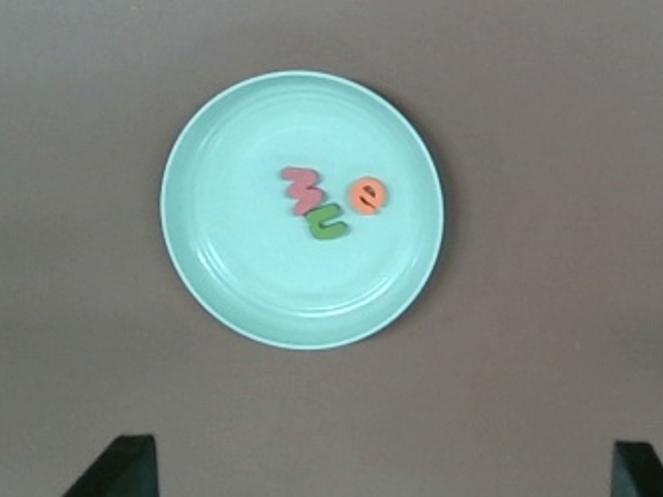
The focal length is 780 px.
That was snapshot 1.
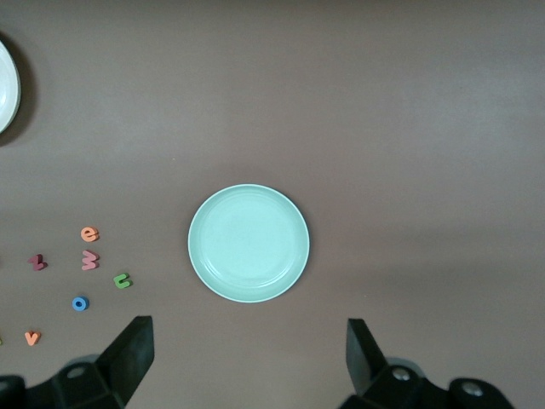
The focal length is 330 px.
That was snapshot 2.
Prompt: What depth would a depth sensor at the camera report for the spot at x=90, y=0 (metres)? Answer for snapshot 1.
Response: 0.563

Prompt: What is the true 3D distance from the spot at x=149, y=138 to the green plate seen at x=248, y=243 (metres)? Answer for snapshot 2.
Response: 0.240

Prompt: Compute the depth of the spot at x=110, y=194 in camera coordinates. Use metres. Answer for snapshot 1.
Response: 0.598

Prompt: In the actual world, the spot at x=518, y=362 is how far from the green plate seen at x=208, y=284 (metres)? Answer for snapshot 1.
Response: 0.234

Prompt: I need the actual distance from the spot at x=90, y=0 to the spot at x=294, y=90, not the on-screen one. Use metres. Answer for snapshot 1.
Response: 0.161

